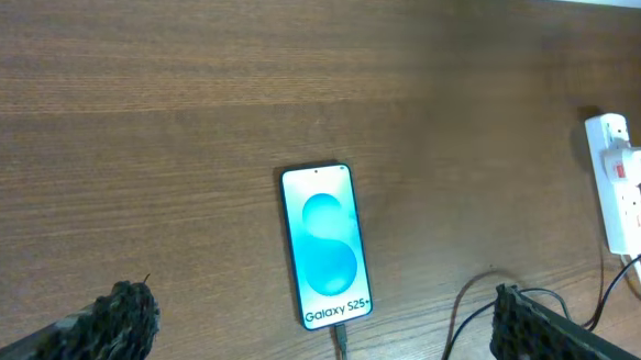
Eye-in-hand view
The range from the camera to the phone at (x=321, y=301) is 351mm.
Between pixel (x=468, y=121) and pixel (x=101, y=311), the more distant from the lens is pixel (x=468, y=121).
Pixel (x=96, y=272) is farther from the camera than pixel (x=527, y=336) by 220mm.
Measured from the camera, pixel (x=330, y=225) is 364mm away.
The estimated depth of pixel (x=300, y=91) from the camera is 383mm.
